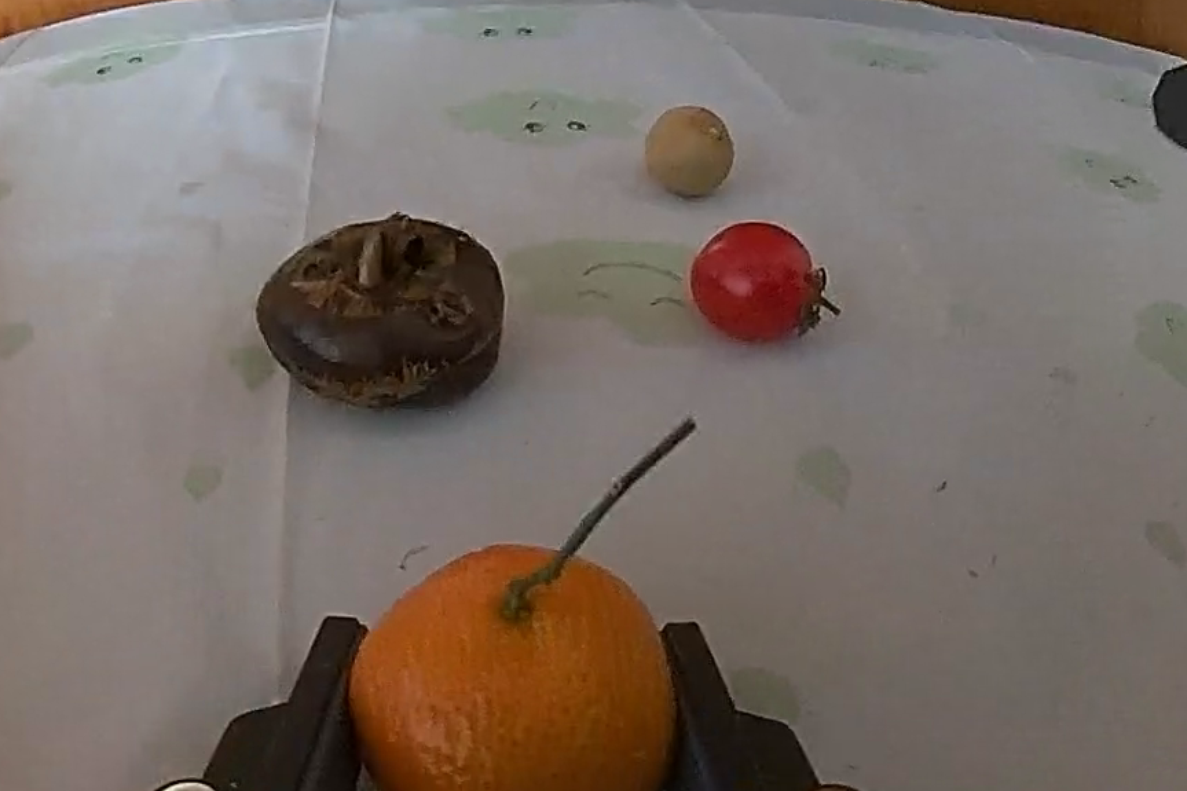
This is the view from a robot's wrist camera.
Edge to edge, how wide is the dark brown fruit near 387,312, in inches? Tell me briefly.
I'd put it at 2 in.
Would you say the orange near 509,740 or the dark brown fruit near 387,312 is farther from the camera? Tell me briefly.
The more distant is the dark brown fruit.
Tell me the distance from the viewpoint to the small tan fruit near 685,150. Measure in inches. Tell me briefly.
About 9 in from the camera.
